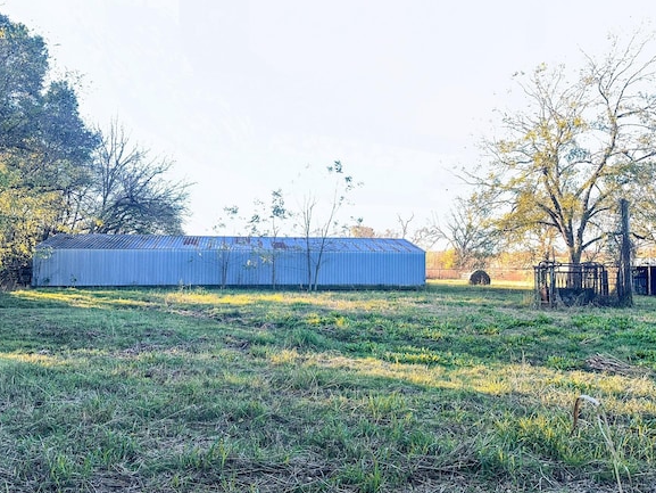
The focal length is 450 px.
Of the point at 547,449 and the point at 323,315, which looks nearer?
the point at 547,449

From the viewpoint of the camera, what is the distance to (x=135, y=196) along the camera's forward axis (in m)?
25.5

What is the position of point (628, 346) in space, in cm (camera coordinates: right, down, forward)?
(410, 137, 627)

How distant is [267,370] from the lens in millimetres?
4764

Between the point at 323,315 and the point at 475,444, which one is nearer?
the point at 475,444

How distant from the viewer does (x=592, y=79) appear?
19.6 metres

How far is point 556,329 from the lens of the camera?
7.48 m

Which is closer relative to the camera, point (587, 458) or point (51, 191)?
point (587, 458)

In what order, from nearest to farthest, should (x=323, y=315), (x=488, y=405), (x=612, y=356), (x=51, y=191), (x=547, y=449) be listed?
(x=547, y=449) < (x=488, y=405) < (x=612, y=356) < (x=323, y=315) < (x=51, y=191)

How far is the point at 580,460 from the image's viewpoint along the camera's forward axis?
8.51 ft

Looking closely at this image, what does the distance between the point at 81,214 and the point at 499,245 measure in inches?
788

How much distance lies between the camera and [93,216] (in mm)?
21588

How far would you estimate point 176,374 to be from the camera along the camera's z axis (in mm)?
4554

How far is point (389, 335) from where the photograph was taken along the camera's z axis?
7229 millimetres

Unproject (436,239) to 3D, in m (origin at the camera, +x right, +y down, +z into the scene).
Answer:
(10.70, -0.67, 45.15)

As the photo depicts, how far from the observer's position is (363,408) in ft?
11.4

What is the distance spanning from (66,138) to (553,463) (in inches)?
763

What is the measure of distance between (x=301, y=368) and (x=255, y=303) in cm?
736

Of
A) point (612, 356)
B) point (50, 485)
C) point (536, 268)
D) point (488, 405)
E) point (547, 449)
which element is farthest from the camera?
point (536, 268)

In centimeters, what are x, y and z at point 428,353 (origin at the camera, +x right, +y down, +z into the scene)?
(130, 139, 591)

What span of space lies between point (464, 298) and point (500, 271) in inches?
854

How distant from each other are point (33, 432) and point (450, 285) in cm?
2459

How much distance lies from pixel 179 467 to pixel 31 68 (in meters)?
14.4
